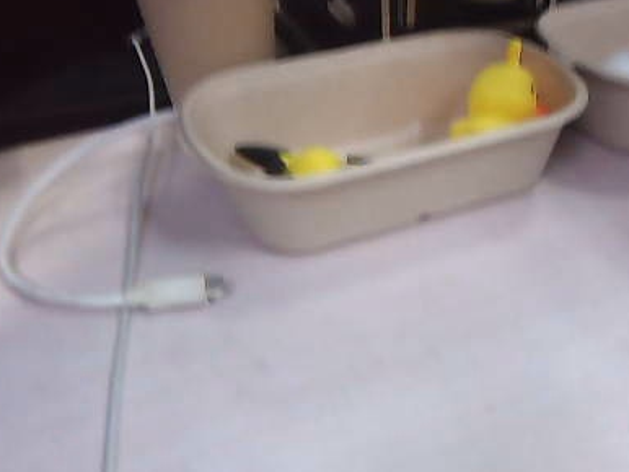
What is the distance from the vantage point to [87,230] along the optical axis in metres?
0.360

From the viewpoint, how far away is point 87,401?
0.899ft

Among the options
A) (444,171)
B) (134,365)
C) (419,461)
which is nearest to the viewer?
(419,461)

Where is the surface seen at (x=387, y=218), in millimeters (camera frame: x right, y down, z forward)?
(32, -8, 330)

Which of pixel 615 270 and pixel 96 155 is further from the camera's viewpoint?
pixel 96 155

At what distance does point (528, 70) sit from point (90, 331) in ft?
0.789

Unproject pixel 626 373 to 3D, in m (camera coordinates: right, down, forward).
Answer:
(0.114, 0.051, 0.259)

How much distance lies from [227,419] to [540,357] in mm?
117

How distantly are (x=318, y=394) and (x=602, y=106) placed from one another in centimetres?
21.5

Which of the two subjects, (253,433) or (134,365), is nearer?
(253,433)

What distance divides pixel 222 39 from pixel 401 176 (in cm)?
12.5

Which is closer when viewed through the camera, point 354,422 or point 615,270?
point 354,422

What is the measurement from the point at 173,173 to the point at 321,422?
0.186 m

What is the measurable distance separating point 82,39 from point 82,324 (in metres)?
0.154

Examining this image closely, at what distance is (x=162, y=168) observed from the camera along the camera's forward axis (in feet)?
1.314

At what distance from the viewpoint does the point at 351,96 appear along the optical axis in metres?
0.392

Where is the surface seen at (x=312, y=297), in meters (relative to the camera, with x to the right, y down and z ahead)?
(-0.001, 0.025, 0.309)

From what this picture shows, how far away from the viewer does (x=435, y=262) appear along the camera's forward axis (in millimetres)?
320

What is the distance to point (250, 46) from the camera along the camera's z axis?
384mm

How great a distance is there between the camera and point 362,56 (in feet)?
1.270

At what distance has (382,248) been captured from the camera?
1.089 feet

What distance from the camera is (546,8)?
0.423 metres

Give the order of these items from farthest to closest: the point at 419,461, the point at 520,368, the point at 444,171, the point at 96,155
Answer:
the point at 96,155 > the point at 444,171 > the point at 520,368 > the point at 419,461
